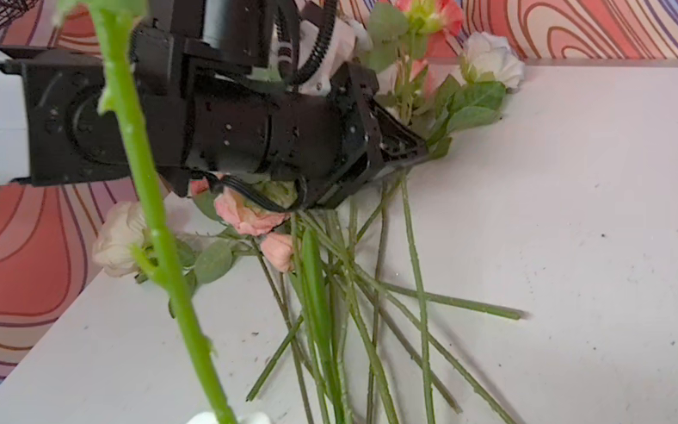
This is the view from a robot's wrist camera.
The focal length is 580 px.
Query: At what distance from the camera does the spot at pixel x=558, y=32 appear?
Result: Maybe 651 millimeters.
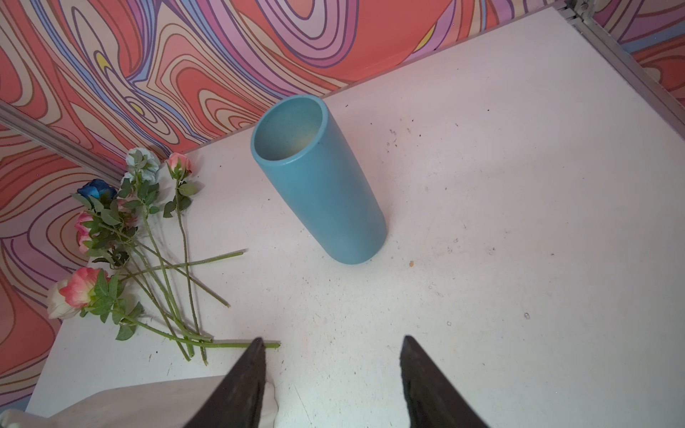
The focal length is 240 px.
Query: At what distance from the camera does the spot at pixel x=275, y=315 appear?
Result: Maybe 370 millimeters.
